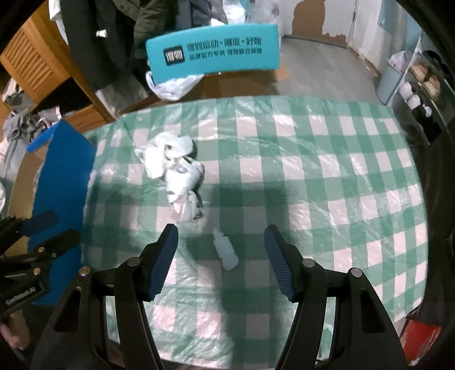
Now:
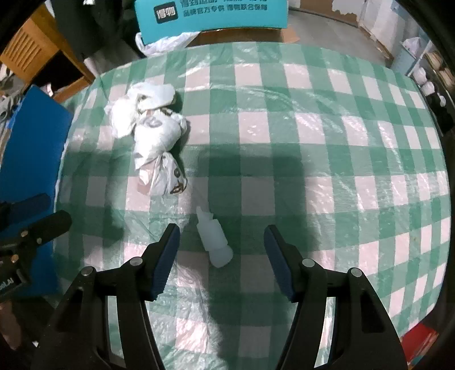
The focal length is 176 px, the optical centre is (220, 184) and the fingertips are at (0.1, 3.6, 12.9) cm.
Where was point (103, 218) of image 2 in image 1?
[136, 238]
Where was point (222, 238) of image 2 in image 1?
[231, 249]
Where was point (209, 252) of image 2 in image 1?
[222, 260]
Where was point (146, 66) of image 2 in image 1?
[165, 114]
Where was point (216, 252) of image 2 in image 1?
[227, 259]
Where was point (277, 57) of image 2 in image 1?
[269, 109]
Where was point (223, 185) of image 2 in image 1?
[230, 212]
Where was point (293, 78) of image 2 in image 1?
[281, 128]
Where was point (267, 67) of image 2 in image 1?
[261, 120]
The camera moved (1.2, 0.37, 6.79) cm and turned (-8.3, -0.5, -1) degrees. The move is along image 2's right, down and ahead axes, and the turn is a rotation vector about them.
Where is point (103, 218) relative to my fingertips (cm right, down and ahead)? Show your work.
Match in image 1: (136, 238)
Lens distortion: too large to triangulate
Depth ≈ 15.9 cm
Right of the camera ≈ -12.8 cm
Down from the camera ≈ 3.8 cm
From the fingertips = (right, down, depth) - fingertips = (-12.8, 3.8, 15.9) - (0.1, 3.6, 12.9) = (-12.9, 0.2, 3.0) cm
Between the fingers? no
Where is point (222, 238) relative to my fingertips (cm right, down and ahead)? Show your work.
Match in image 1: (231, 249)
Lens distortion: too large to triangulate
Depth ≈ 13.6 cm
Right of the camera ≈ 0.2 cm
Down from the camera ≈ 4.4 cm
From the fingertips = (right, down, depth) - fingertips = (0.2, 4.4, 13.6) - (0.1, 3.6, 12.9) = (0.1, 0.8, 0.7) cm
Between the fingers? yes
